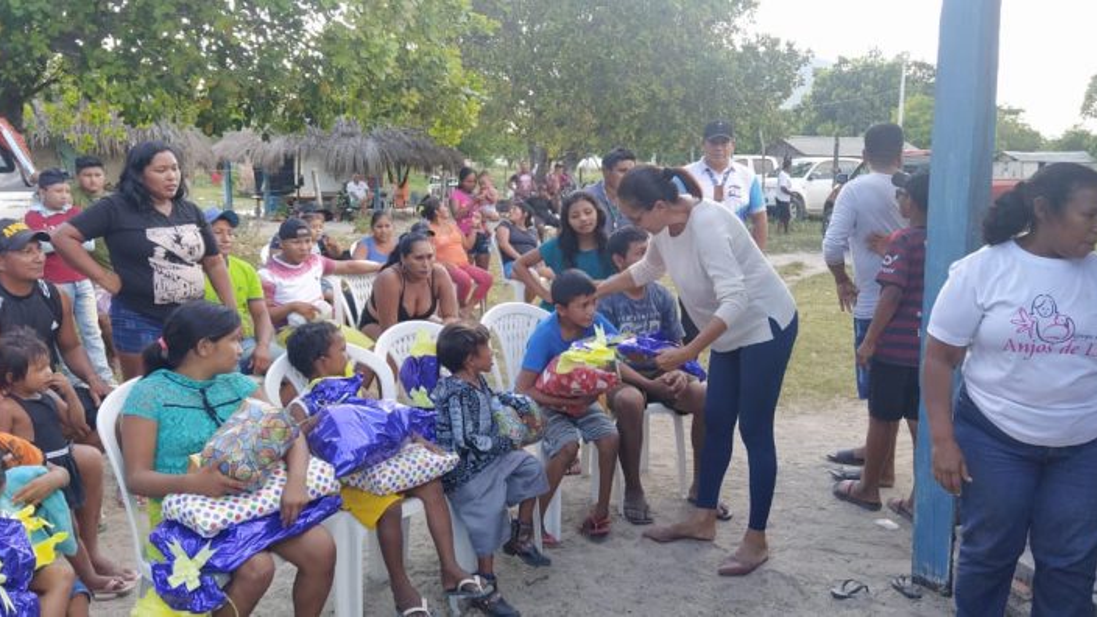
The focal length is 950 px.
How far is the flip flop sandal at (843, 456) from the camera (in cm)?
537.1
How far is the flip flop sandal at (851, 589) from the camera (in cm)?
373.4
